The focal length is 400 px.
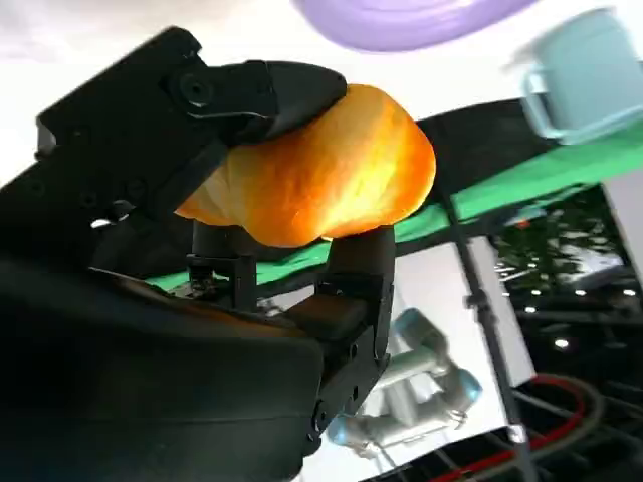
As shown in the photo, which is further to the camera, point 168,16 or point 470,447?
point 470,447

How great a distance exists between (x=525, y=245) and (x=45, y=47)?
428.8 cm

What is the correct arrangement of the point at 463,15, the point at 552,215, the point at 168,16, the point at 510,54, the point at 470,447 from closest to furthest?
the point at 168,16
the point at 463,15
the point at 510,54
the point at 470,447
the point at 552,215

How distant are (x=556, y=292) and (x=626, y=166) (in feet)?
12.107

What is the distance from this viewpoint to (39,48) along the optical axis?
0.202 m

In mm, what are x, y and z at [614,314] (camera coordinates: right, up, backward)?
(2828, -677, -3763)

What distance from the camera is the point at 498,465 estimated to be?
8.483 feet

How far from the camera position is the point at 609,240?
351.9 cm

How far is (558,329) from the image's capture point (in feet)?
13.139

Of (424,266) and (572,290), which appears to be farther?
(572,290)

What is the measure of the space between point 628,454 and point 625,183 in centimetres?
202.6

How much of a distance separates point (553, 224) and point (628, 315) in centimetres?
112.3

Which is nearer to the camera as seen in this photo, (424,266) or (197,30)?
(197,30)

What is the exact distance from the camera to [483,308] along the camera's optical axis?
0.687 metres

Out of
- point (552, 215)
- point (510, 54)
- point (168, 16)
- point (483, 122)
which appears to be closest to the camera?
point (168, 16)

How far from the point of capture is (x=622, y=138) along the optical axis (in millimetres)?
744

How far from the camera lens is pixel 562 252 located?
3728 millimetres

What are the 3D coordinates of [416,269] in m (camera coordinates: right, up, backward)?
(0.519, -0.136, -2.158)

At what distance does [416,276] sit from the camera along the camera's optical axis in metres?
2.153

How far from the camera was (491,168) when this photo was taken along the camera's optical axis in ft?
2.424

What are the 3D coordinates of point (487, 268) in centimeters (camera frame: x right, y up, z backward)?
(102.9, -14.7, -243.1)

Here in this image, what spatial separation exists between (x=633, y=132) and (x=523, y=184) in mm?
230

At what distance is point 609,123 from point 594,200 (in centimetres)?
393.1
